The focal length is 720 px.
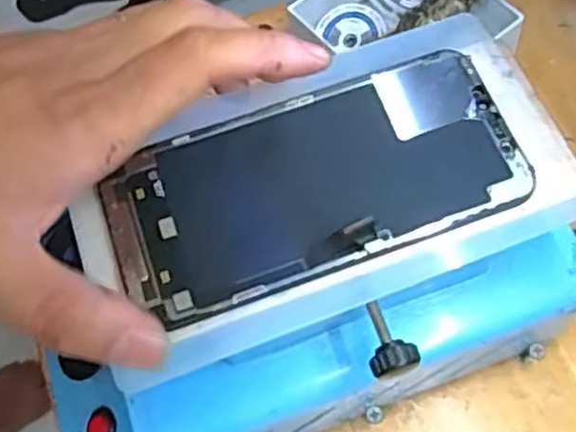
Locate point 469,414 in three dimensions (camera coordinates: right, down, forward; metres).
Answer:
(0.094, 0.102, 0.368)

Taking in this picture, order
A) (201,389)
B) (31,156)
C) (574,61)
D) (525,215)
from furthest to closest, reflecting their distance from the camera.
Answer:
(574,61) → (201,389) → (525,215) → (31,156)

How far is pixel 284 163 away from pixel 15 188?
0.100 meters

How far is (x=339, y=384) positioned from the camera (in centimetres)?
30.5

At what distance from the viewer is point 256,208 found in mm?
276

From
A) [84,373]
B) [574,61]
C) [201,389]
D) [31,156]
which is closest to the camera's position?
[31,156]

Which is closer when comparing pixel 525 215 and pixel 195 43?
pixel 195 43

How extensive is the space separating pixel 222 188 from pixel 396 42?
0.098 meters

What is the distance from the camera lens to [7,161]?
0.227 meters

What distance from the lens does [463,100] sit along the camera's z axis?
289mm

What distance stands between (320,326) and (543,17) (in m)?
0.285

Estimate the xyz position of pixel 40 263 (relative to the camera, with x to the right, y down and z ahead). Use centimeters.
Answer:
(-7.5, 1.4, 22.6)

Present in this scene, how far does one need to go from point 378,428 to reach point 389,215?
14.9 centimetres

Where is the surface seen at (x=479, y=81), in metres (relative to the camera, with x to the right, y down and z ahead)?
(0.078, -0.055, 0.292)

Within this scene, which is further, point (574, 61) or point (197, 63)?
point (574, 61)

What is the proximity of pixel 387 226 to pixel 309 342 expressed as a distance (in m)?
0.070

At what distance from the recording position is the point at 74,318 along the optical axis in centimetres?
22.3

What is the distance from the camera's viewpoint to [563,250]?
1.021ft

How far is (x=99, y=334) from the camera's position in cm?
22.5

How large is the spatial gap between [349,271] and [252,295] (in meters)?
0.036

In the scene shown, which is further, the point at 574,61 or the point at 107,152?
the point at 574,61

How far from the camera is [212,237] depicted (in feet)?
0.893

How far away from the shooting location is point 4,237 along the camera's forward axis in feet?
0.742
